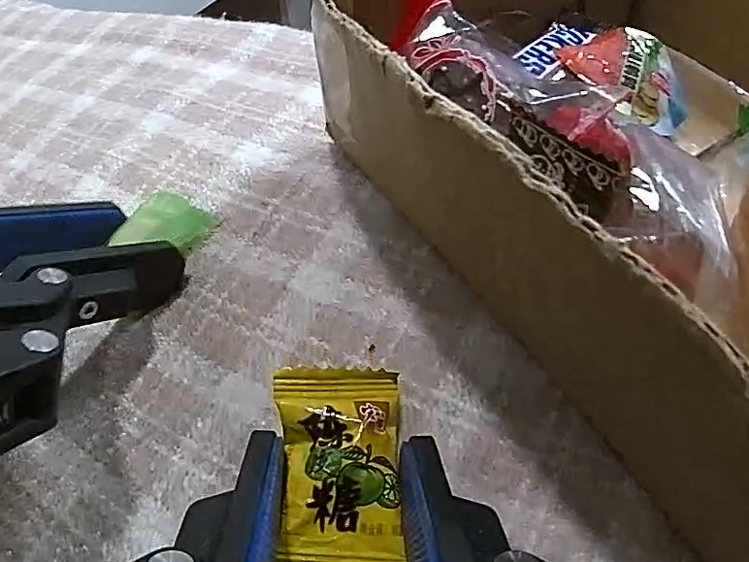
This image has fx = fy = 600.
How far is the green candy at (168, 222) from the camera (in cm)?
18.1
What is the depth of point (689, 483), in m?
0.092
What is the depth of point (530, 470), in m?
0.123
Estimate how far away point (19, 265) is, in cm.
12.3
